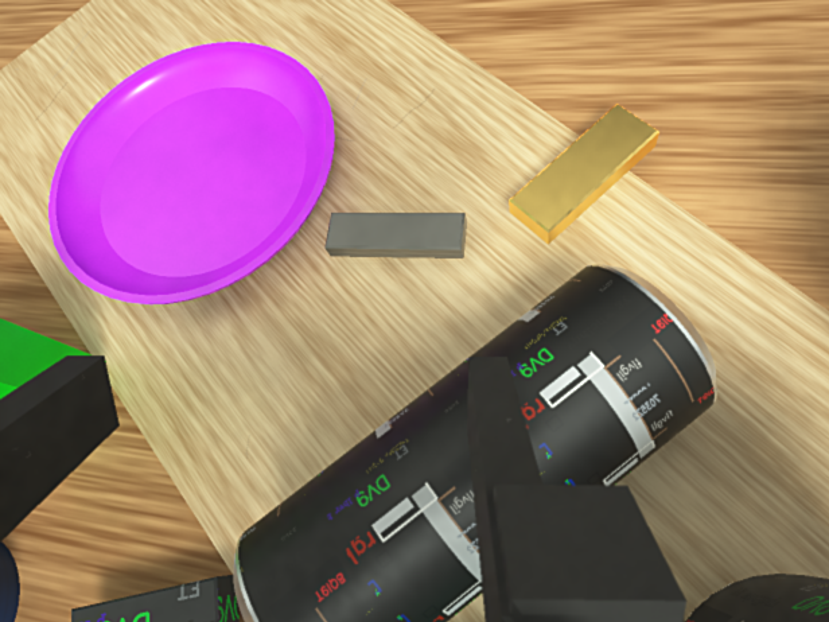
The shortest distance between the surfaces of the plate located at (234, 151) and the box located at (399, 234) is 7 mm.
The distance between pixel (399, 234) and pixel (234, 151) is 93 mm.
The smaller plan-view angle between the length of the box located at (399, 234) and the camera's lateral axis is 7°.
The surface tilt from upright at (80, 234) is 54°.
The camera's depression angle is 65°.
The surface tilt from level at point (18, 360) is 90°.
